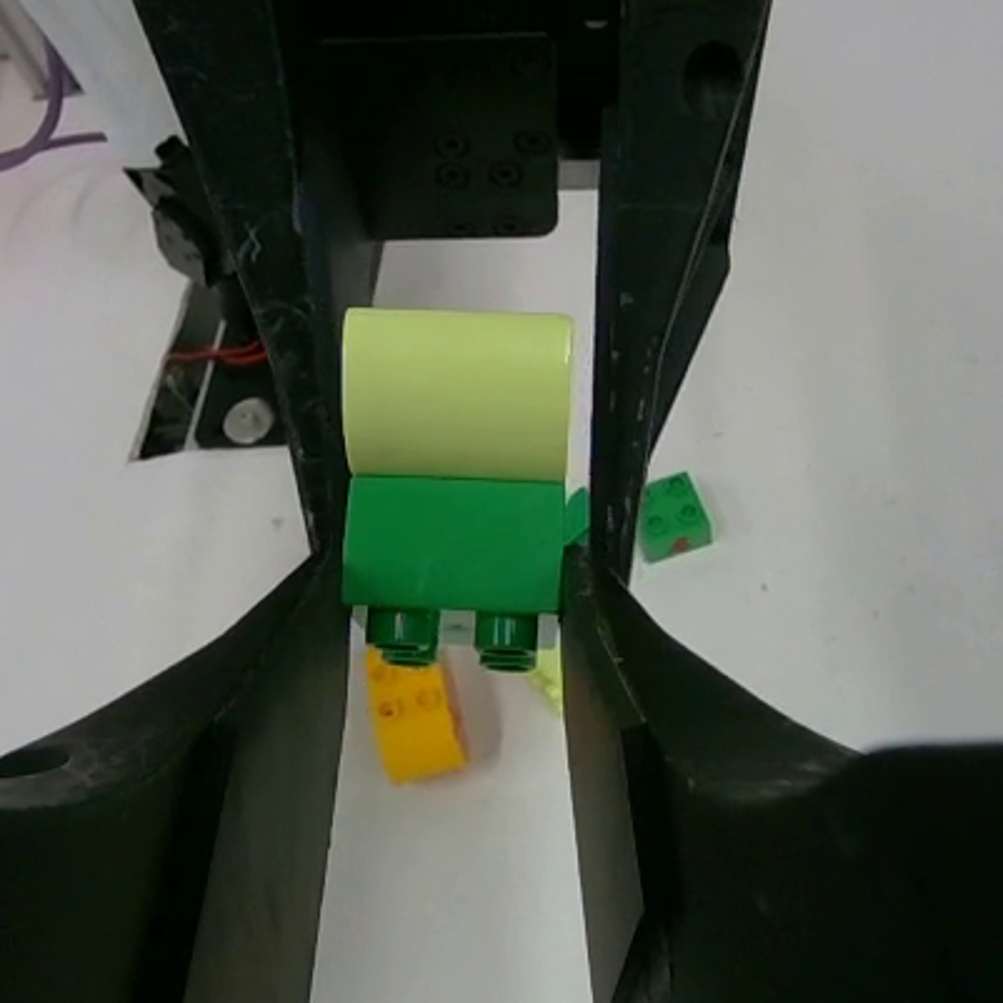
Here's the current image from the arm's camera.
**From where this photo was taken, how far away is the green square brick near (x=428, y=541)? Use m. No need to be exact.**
0.14 m

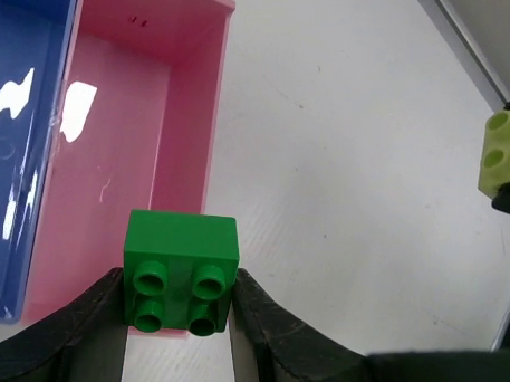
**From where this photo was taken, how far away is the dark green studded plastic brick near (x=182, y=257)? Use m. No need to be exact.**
0.12 m

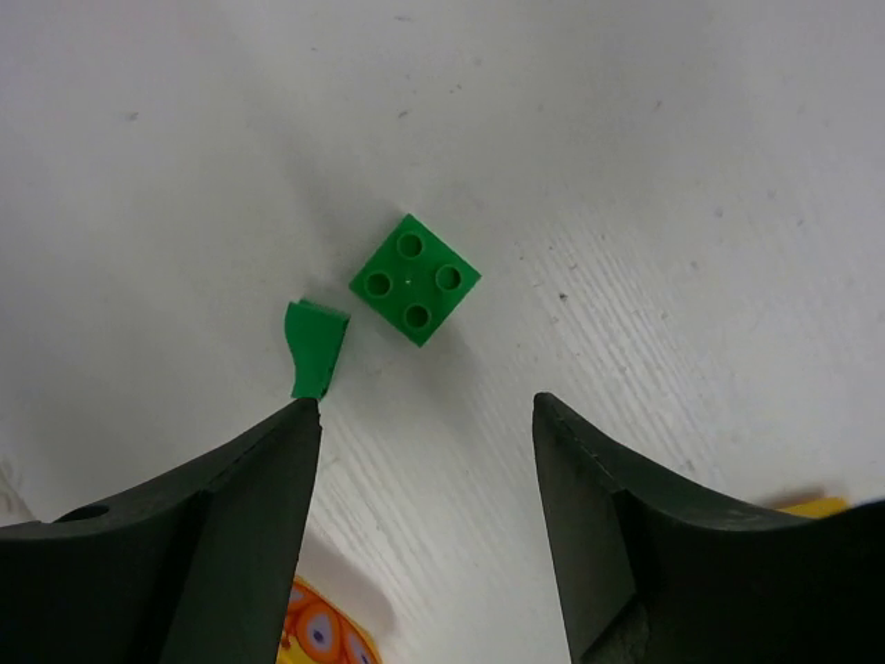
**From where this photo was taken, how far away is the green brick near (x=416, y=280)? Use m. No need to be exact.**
0.18 m

